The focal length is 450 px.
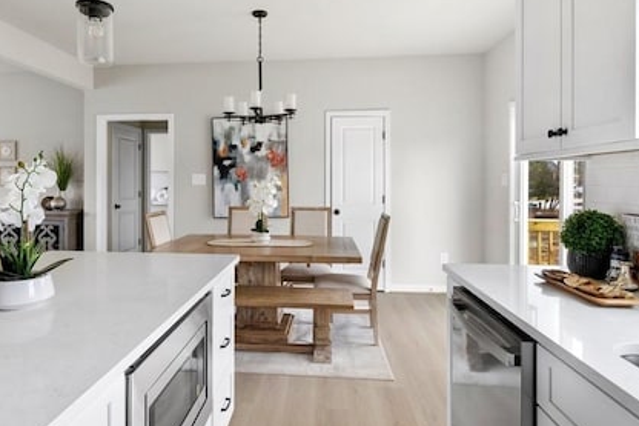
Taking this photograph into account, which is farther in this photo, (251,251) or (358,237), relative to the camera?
(358,237)

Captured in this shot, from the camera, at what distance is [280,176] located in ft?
16.7

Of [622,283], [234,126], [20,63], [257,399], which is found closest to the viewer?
[622,283]

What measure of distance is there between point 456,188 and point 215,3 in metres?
3.20

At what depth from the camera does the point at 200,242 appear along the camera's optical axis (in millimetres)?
3786

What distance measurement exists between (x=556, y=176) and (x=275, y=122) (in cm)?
278

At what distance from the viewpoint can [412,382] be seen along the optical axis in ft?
9.60

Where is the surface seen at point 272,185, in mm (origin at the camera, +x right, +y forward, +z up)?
(-401, 3722, 238)

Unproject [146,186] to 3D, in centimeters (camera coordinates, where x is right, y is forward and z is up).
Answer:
(-261, 655, 40)

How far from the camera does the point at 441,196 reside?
5128 millimetres

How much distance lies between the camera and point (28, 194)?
1232mm

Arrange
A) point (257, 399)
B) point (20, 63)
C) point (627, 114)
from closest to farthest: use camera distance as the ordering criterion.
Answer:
point (627, 114) < point (257, 399) < point (20, 63)

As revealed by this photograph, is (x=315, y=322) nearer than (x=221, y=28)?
Yes

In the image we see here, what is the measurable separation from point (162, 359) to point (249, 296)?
2012mm

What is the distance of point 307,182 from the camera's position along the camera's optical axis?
202 inches

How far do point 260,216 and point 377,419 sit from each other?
76.9 inches

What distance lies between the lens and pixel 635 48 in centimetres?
129

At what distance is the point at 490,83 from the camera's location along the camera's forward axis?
4824 mm

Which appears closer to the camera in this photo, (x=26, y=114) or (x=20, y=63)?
(x=20, y=63)

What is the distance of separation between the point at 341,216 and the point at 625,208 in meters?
3.41

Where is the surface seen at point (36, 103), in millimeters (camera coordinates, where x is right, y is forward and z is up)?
(-3616, 5362, 1391)

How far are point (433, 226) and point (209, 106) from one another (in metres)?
2.89

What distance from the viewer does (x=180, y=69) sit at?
509 cm
